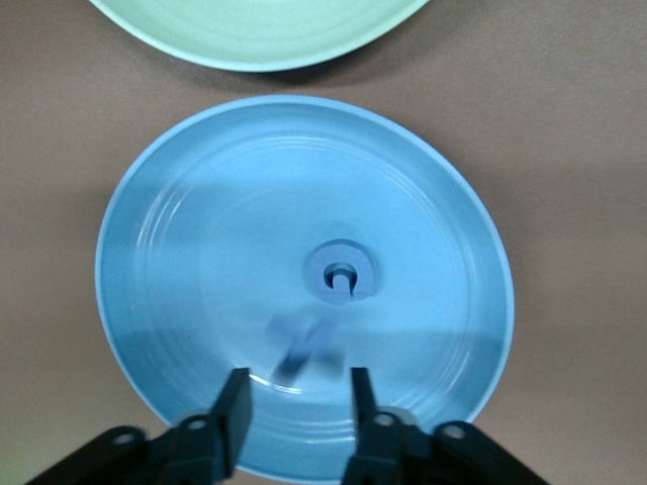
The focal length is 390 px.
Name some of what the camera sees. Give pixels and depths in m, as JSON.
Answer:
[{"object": "blurred blue letter", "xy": [303, 346], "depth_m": 0.216}]

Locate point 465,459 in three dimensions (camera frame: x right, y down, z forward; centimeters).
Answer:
(3.5, 5.3, 9.6)

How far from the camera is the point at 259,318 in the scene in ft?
0.709

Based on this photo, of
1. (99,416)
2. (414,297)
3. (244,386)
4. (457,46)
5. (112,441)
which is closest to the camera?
(112,441)

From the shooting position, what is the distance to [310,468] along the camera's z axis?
0.213m

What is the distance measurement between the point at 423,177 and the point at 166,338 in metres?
0.159

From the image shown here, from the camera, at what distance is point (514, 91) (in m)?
0.171

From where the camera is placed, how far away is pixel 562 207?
18.2cm

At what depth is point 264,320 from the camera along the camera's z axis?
8.51 inches

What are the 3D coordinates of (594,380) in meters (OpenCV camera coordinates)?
(0.142, 0.072, 0.205)

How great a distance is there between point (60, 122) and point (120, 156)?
1.47 inches

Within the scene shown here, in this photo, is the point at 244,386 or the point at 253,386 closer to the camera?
the point at 244,386

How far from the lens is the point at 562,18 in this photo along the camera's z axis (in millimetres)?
161

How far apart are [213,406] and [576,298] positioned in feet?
0.581

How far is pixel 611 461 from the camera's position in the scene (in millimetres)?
218

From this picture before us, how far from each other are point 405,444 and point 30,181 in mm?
238

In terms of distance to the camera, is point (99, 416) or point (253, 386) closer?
point (253, 386)

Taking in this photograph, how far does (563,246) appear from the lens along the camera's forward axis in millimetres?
187
